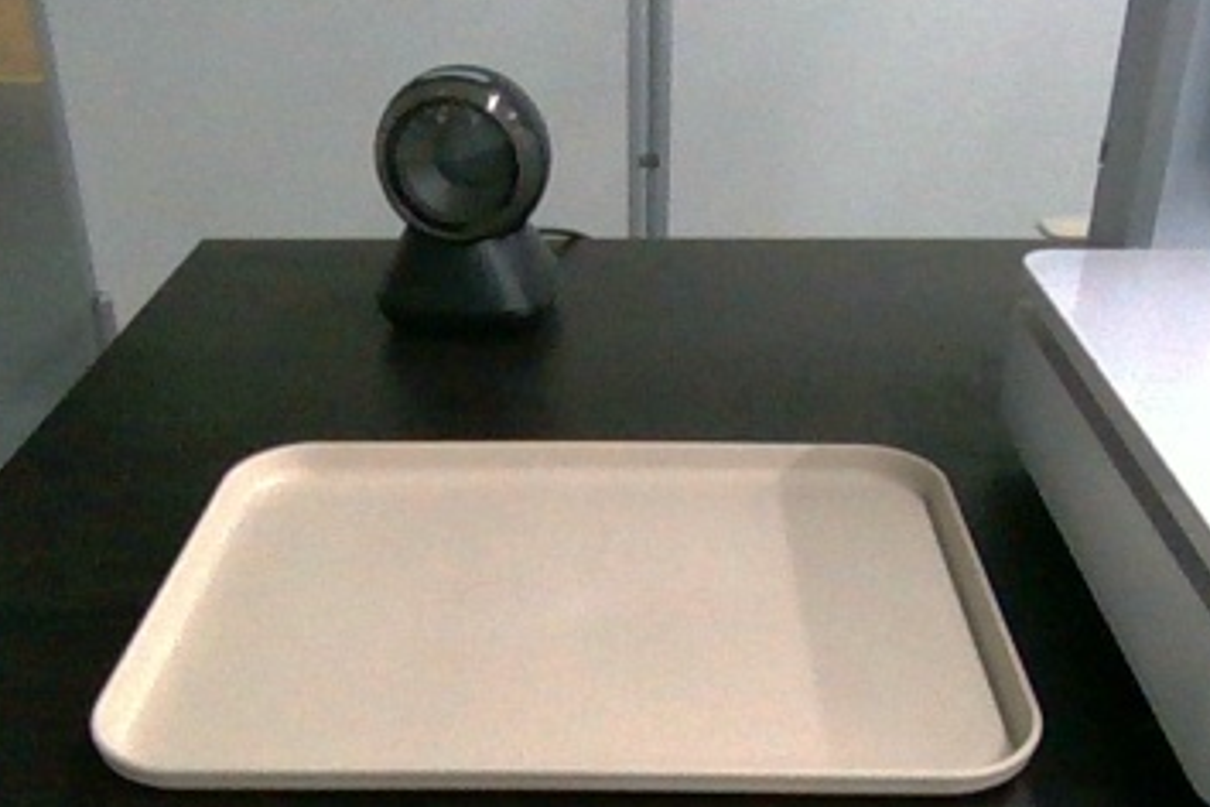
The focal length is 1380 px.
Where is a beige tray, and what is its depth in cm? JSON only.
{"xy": [411, 617], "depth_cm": 51.7}
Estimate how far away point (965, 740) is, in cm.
44.8
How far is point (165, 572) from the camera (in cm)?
54.8
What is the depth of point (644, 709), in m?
0.47
